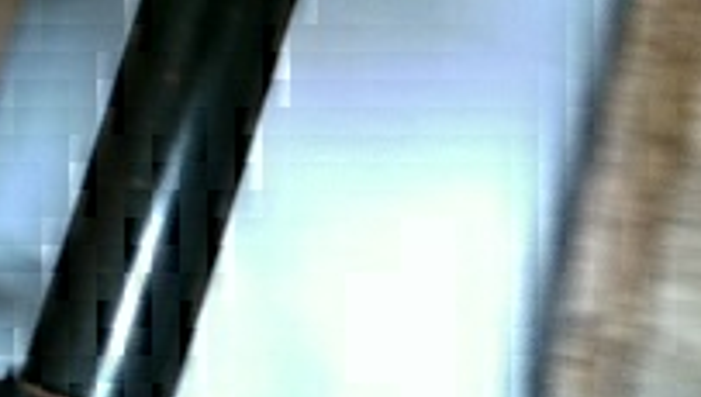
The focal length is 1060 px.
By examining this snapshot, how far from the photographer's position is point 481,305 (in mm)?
259

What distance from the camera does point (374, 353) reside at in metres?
0.258

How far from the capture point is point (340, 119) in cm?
26.2

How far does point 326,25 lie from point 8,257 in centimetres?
9.9

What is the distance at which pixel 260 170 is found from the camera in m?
0.263

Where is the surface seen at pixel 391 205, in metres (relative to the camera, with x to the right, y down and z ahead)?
(0.010, 0.002, 0.260)

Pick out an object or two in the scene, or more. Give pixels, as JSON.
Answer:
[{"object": "dark bar handle", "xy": [191, 136]}]

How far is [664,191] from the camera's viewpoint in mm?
259

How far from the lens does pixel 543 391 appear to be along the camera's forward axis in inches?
10.17

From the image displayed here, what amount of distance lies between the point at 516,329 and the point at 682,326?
38 millimetres

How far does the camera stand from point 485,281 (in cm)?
26.0

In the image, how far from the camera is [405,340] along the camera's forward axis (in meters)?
0.258

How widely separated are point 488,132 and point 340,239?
0.146ft

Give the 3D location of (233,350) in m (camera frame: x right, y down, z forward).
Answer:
(-0.028, 0.037, 0.259)

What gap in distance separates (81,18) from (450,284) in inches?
4.50
